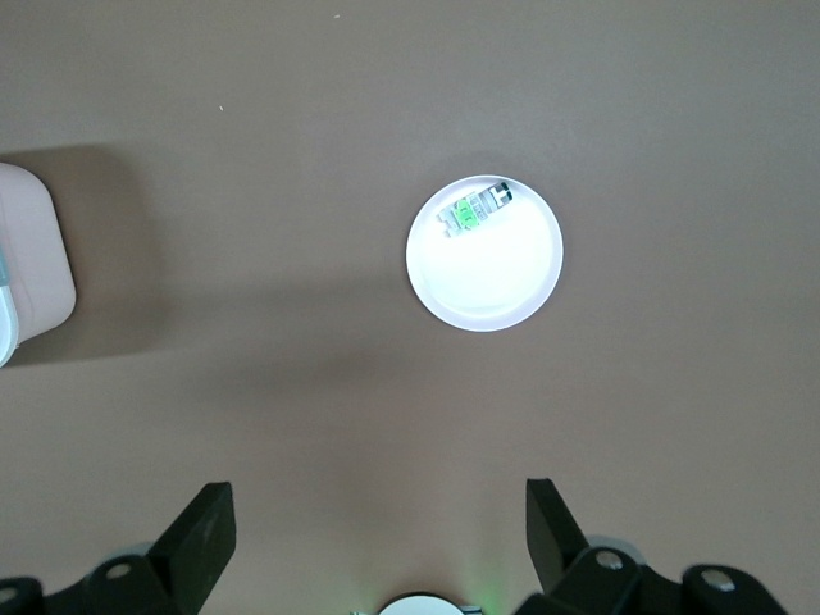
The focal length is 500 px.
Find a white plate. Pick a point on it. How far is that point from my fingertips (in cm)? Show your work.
Where the fingertips would meet: pixel (380, 490), depth ≈ 16.4 cm
White plate: pixel (493, 274), depth ≈ 60.4 cm
Forward = object depth − fingertip depth = 60.4 − 16.4 = 44.0 cm
Right of the fingertips ≈ 10.9 cm
Down from the fingertips ≈ -10.2 cm
Straight-line distance = √(forward² + right² + down²) = √(44.0² + 10.9² + (-10.2)²) = 46.5 cm
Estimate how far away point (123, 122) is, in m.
0.57
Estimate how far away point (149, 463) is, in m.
0.67
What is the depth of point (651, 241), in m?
0.59
